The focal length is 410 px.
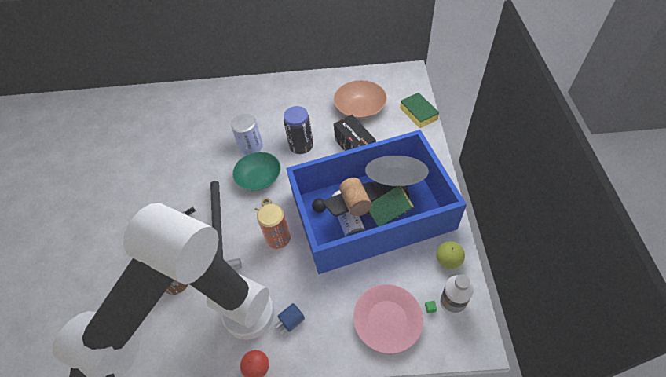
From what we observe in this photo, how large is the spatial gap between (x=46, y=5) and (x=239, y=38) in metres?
0.572

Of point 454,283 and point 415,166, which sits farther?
point 415,166

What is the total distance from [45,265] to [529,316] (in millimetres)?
1425

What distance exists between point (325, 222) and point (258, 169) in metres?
0.278

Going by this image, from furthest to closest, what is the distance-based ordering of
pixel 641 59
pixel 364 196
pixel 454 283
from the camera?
pixel 641 59 > pixel 364 196 > pixel 454 283

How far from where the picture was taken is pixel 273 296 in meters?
1.008

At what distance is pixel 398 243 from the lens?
3.393 feet

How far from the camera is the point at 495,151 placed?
1516mm

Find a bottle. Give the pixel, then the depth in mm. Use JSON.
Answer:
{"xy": [456, 294], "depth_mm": 881}

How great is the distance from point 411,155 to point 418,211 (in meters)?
0.173

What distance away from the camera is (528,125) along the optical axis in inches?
48.52

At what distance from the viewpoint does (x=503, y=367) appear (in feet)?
2.899

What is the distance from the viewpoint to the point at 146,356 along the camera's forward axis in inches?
37.19

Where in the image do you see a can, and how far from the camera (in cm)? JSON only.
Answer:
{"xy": [273, 225], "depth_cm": 98.5}

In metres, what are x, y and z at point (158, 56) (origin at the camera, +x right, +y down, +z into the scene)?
(-0.596, -0.451, 1.414)

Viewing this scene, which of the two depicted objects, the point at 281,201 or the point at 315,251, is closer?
the point at 315,251

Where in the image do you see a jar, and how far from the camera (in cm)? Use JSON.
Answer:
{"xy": [298, 129], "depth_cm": 117.2}

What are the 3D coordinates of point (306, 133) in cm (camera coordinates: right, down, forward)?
(-7.6, -15.8, 120.0)

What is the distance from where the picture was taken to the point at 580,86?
209.2 centimetres

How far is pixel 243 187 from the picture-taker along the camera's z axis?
117.2 cm

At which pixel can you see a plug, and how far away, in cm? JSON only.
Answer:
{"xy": [290, 318], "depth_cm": 93.8}
